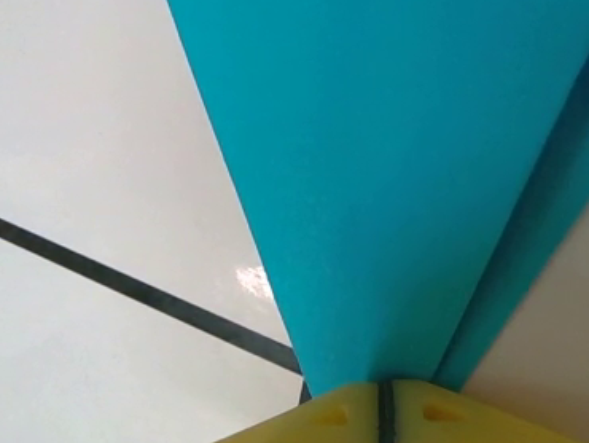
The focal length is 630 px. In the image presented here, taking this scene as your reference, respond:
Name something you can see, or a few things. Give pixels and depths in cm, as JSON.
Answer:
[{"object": "teal paper", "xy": [408, 82], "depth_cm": 7.6}]

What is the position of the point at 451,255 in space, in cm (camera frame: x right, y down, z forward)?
(2.0, 0.4, 8.0)

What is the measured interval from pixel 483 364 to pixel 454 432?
0.015 meters

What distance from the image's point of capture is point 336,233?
8.6cm

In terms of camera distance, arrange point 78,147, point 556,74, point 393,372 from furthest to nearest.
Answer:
point 78,147
point 393,372
point 556,74

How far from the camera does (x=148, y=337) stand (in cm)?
11.6

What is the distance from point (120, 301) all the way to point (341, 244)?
0.049 metres

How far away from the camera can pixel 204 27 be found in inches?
3.52

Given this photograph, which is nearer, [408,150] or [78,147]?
[408,150]

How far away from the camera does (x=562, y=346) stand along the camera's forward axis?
8.0 cm

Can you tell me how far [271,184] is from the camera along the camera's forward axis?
90 mm

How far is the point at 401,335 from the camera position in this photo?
0.282 feet

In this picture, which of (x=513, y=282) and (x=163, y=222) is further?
(x=163, y=222)

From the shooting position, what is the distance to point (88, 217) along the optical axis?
0.116m

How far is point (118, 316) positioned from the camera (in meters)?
0.118

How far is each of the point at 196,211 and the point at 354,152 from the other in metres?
0.033

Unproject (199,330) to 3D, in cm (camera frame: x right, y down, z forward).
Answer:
(-1.5, 1.8, 11.0)
